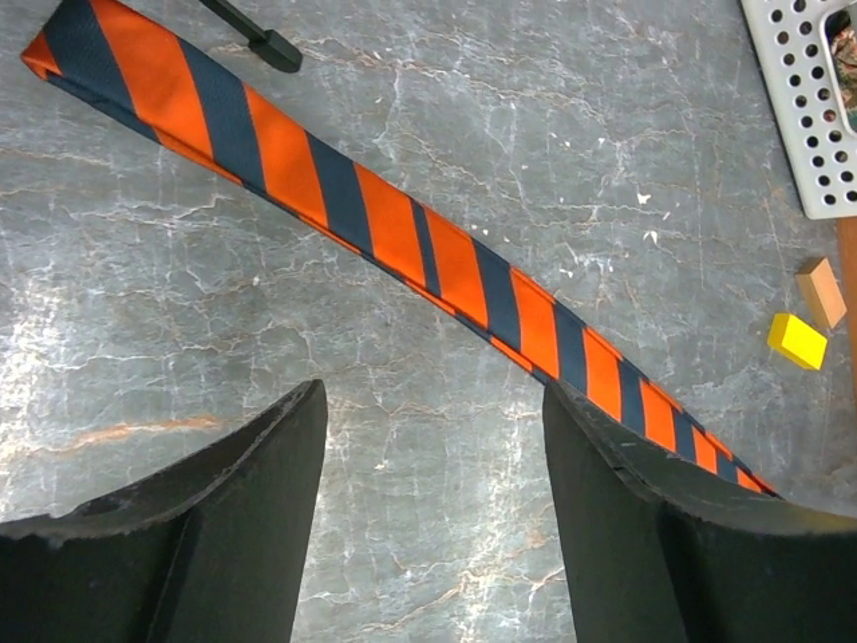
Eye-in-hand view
Hey, are your fingertips off to the left of the yellow block at (797,340)? Yes.
Straight-line check: does the wooden block at (817,281) lie within 75 centimetres of the fingertips? Yes.
